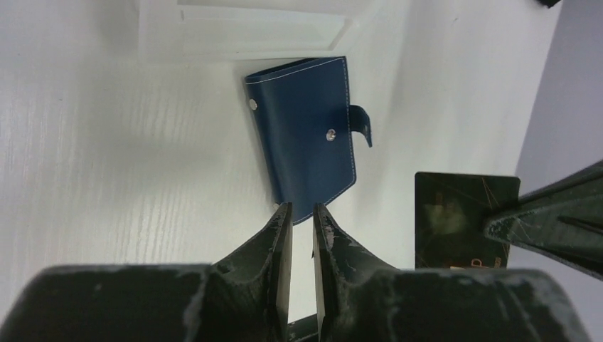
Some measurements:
Operator: how far away is the spot at (473, 231) from the camera in this shot
1: 18.1 cm
2: 9.9 cm
3: 5.4 cm
4: 2.9 cm
Robot: 1
Operator: Camera distance of the spot at (390, 111)?
1: 45.4 cm
2: 28.8 cm
Robot: 2
Operator: depth of the spot at (466, 293)
1: 3.1 cm
2: 1.7 cm
3: 5.7 cm
Robot: 1
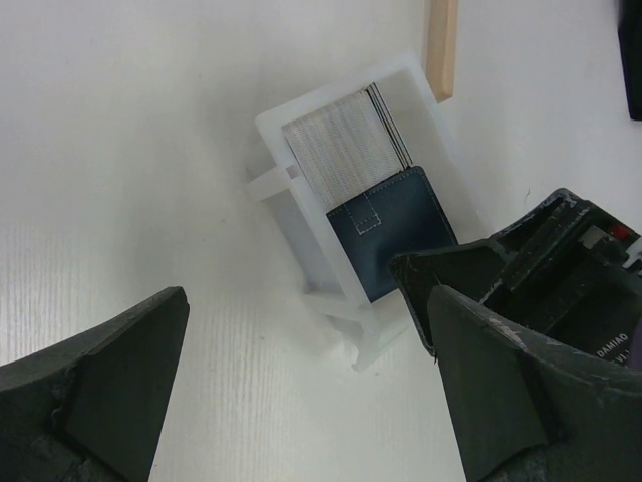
Operator: how far away is the spot at (594, 329) from the camera in this shot
1: 38.5 cm
2: 8.5 cm
3: 18.1 cm
4: 82.1 cm
Robot: 3
Operator: Camera distance of the spot at (480, 57)?
1: 41.0 cm
2: 151.3 cm
3: 97.9 cm
4: 63.4 cm
Robot: 1
Operator: depth of the spot at (306, 436)
1: 31.6 cm
2: 20.4 cm
Robot: 1
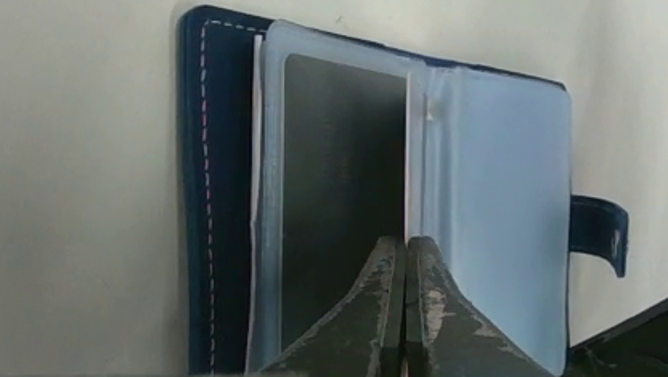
Operator: how far away is the spot at (85, 109) from the camera in this shot
1: 13.0 cm
2: 7.3 cm
3: 41.5 cm
4: 23.2 cm
Robot: 1
Operator: Camera distance of the spot at (464, 188)?
1: 102.0 cm
2: 59.2 cm
3: 19.9 cm
4: 34.4 cm
Robot: 3
Operator: depth of the spot at (365, 336)
1: 4.5 cm
2: 9.1 cm
3: 18.7 cm
4: 2.2 cm
Robot: 2
